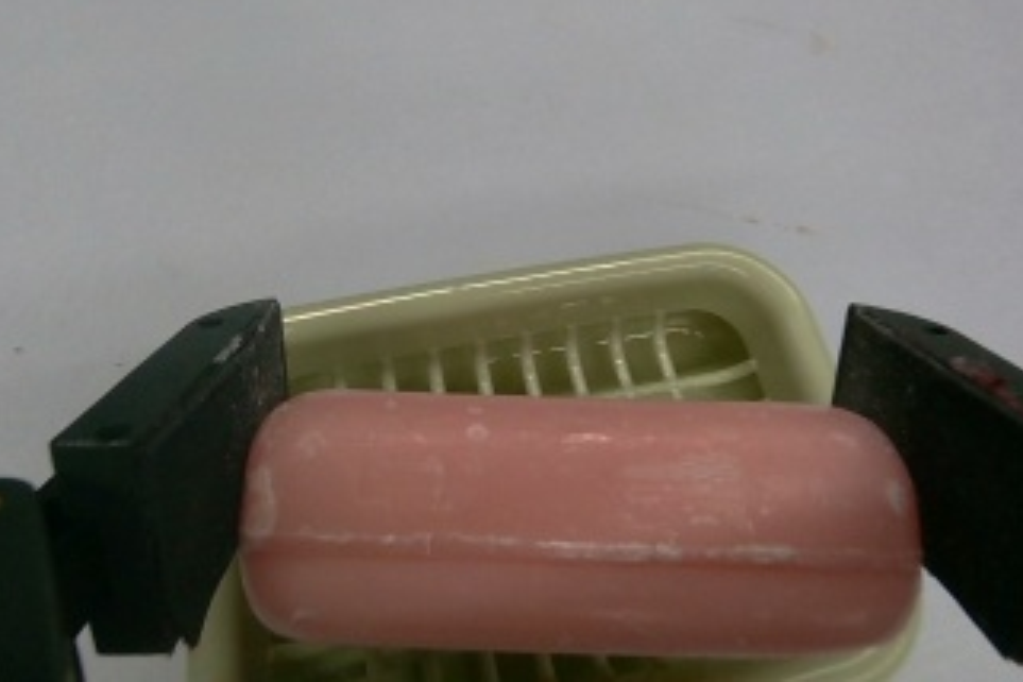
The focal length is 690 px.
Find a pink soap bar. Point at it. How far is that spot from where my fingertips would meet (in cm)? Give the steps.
Where the fingertips would meet: at (553, 339), depth ~ 11.2 cm
Pink soap bar: at (470, 521), depth ~ 7.4 cm
Forward = object depth - fingertip depth = 7.4 - 11.2 = -3.8 cm
Right of the fingertips ~ -1.3 cm
Down from the fingertips ~ 1.7 cm
Total distance = sqrt(forward**2 + right**2 + down**2) = sqrt((-3.8)**2 + (-1.3)**2 + 1.7**2) = 4.4 cm
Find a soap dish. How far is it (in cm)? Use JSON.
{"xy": [680, 323], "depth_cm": 14.9}
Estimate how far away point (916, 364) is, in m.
0.080
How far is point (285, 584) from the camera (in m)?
0.075
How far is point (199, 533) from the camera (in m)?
0.072
